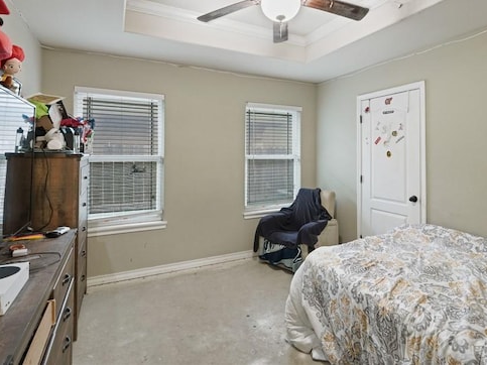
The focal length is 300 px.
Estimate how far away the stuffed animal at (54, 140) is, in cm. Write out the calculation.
Edge pixels: (54, 128), (54, 150)
True span ≈ 15.6 cm
Span in the image = 150 - 128 = 22 px
Distance = focal length × true span / span in the image = 300 × 15.6 / 22 = 212.7 cm
